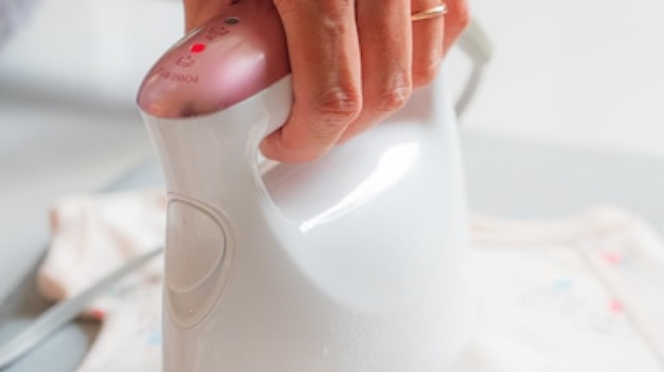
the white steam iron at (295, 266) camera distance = 64.3 cm
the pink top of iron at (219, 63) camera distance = 60.8 cm
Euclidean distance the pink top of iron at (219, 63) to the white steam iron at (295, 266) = 7.7 cm
